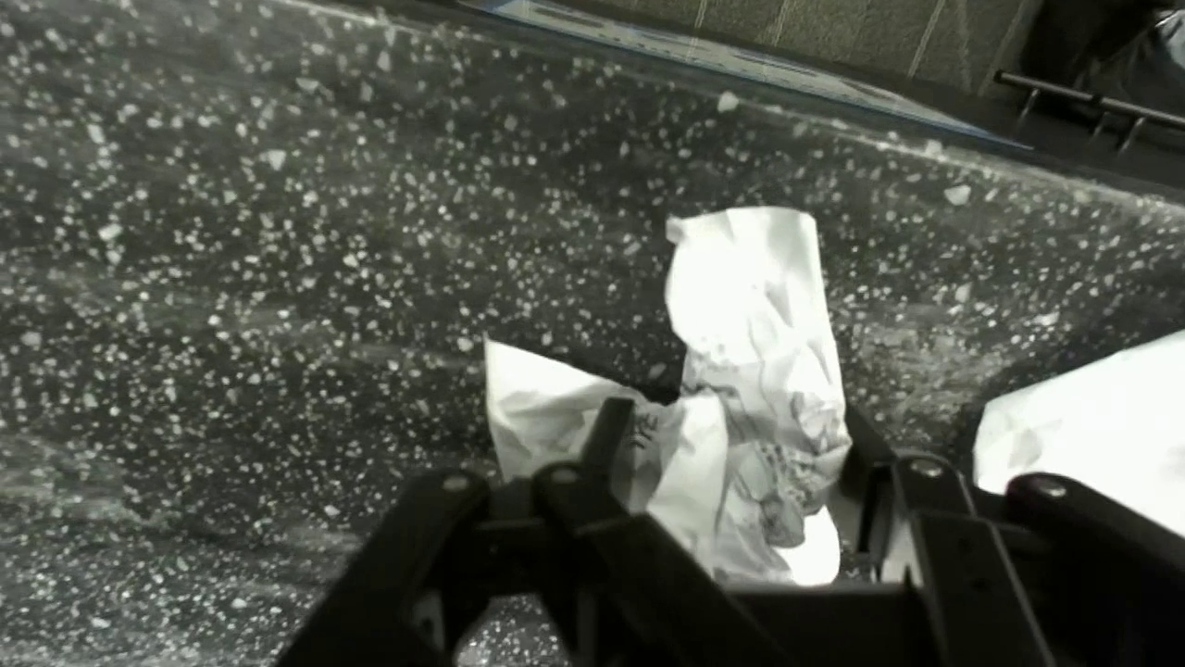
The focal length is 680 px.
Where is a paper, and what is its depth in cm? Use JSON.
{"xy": [714, 498], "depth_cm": 14.1}
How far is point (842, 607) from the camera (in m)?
0.093
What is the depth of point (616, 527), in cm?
10.0
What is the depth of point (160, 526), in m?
0.195
